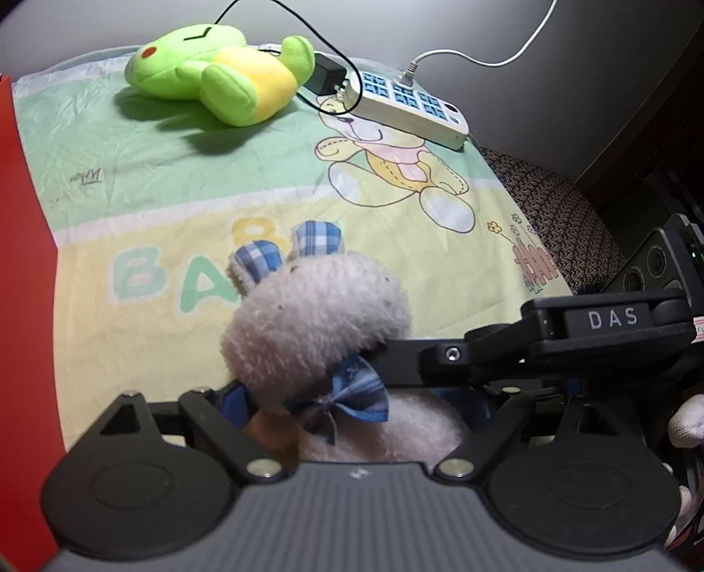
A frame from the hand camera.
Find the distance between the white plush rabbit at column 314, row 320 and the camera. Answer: 114 mm.
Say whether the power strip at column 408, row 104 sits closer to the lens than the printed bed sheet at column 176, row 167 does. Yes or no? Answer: no
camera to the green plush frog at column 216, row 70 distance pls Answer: 192 mm or so.
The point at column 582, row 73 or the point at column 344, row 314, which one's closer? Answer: The point at column 344, row 314 sits closer.
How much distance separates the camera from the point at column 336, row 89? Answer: Around 374 mm.
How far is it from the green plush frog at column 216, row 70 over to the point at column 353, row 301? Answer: That's roughly 220 mm.
